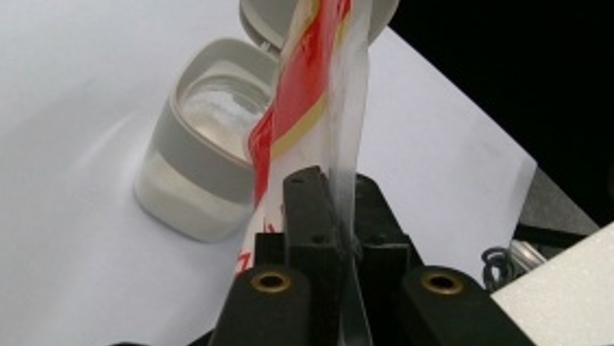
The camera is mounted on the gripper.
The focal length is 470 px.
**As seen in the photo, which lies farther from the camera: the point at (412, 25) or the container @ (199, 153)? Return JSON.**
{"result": "point at (412, 25)"}

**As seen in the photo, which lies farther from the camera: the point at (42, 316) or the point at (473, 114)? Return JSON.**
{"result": "point at (473, 114)"}

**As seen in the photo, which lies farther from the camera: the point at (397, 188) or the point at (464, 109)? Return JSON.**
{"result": "point at (464, 109)"}

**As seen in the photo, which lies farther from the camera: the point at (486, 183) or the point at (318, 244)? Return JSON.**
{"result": "point at (486, 183)"}

